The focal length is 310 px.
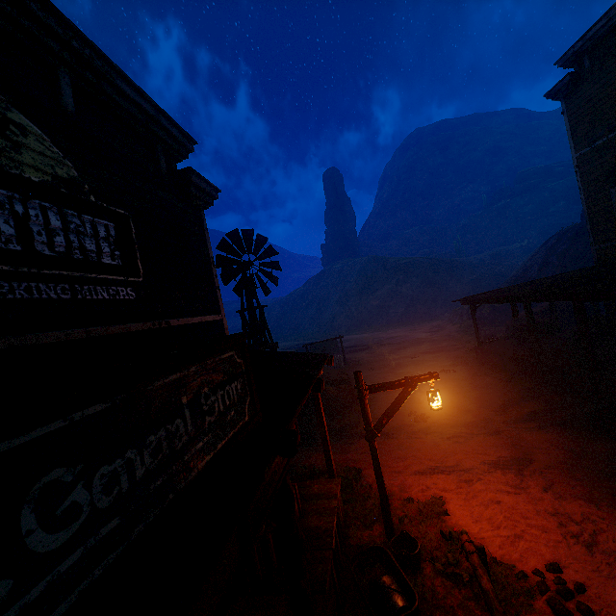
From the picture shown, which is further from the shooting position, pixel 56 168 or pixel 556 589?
pixel 556 589

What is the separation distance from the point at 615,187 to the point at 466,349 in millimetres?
11885

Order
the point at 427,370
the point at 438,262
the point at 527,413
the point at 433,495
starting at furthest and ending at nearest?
the point at 438,262 → the point at 427,370 → the point at 527,413 → the point at 433,495

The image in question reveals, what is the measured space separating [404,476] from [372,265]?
174ft

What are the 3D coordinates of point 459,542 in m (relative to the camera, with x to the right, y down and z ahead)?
(2.81, 4.35, 5.72)

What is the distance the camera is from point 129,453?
1473 millimetres

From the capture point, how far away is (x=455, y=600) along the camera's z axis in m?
4.72

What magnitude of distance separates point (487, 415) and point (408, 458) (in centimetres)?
380

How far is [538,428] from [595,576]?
5154 millimetres

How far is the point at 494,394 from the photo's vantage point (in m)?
12.4

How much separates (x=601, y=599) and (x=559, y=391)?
8779 mm

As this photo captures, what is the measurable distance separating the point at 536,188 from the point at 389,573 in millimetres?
81682

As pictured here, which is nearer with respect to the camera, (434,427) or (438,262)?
(434,427)

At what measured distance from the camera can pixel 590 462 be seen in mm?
7195

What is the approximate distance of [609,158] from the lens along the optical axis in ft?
38.9

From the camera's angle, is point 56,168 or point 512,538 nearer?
point 56,168

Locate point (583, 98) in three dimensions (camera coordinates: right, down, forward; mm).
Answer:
(11086, -8416, 12383)

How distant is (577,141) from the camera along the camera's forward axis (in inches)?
511

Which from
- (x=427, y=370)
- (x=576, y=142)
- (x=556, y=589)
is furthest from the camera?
(x=427, y=370)

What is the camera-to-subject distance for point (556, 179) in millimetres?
65125

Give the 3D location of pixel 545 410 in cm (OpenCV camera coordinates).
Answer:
(784, 339, 1017)

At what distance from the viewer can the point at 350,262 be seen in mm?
69125

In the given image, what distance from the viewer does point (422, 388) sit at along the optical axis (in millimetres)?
14883
